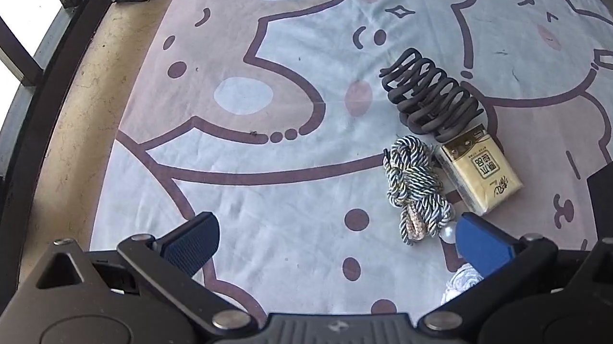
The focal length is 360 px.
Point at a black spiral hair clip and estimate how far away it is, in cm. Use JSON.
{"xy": [433, 103], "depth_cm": 31.7}
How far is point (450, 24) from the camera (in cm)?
43.2
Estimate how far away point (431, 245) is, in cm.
29.9
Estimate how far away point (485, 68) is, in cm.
39.8
